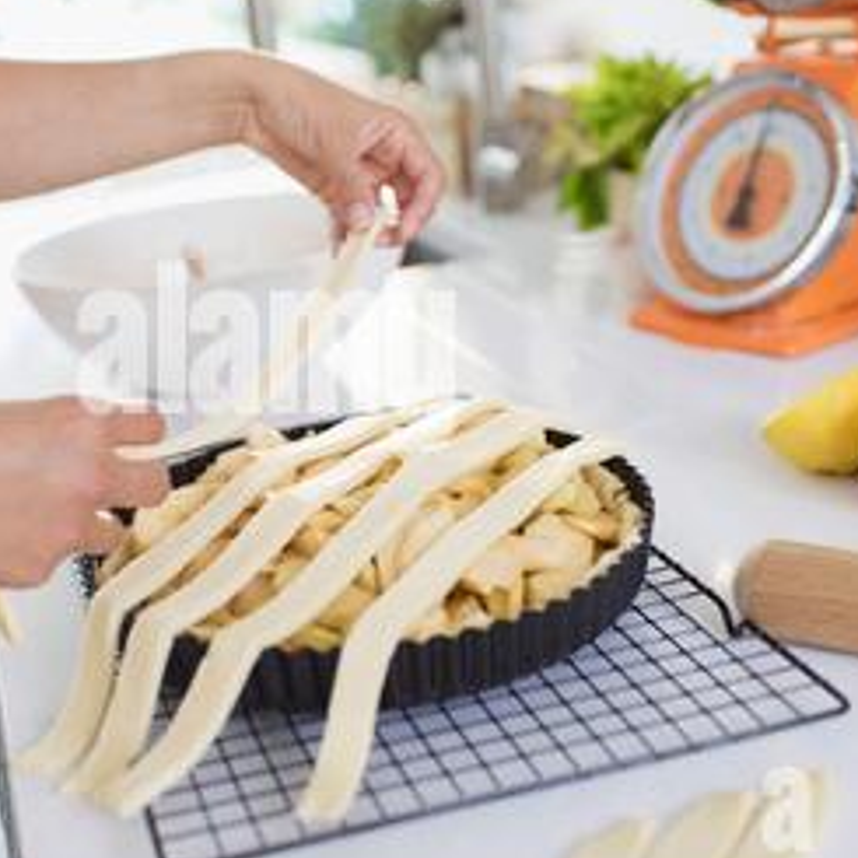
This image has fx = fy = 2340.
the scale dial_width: 0.5 feet.
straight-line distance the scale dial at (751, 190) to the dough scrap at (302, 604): 1.8 feet.
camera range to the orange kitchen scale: 4.7 feet.
